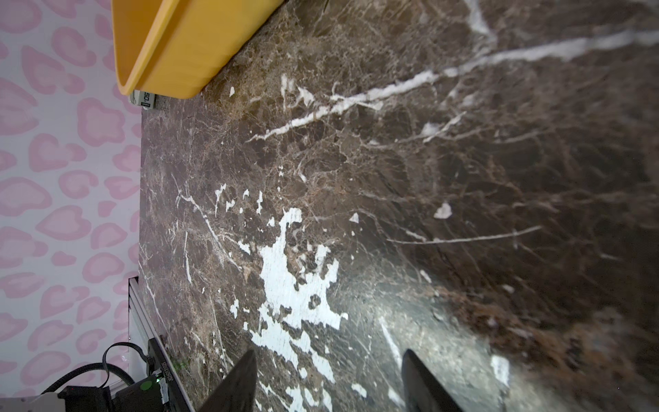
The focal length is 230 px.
Query: Who is nearer to the camera, the point at (316, 246) or the marble table at (392, 160)? Answer in a sentence.
Result: Of the two, the point at (316, 246) and the marble table at (392, 160), the one nearest the camera is the marble table at (392, 160).
Query: The point at (90, 20) or the point at (574, 179): which one is nearer the camera? Answer in a sentence.
Result: Of the point at (90, 20) and the point at (574, 179), the lower depth value goes to the point at (574, 179).
Query: depth of the point at (237, 50)
Report lengths in inches. Answer in a sentence.
Result: Relative to the camera, the point at (237, 50) sits at a depth of 8.6 inches.
Query: What depth would a depth sensor at the camera report for the point at (300, 324)? Report lengths in inches. Answer in a sentence.
Result: The camera's distance to the point at (300, 324) comes out to 7.3 inches.
Query: What's the length of the vector from the point at (313, 261) to the marble table at (392, 160)? Report lengths in inches. Answer in a sentence.
Result: From the point at (313, 261) to the marble table at (392, 160) it is 3.5 inches.
Query: The point at (90, 20) is how far from the point at (316, 246)? Report lengths in inches. Answer in a sentence.
Result: The segment joining the point at (316, 246) and the point at (90, 20) has a length of 24.9 inches.
Query: Does the point at (313, 261) appear deeper in the image than the point at (519, 204)? Yes or no?
Result: yes
Query: Give me the direct distance from the point at (237, 50) to the point at (300, 324). Report lengths in inches. Answer in a sentence.
Result: Measured point to point, the point at (237, 50) and the point at (300, 324) are 9.3 inches apart.
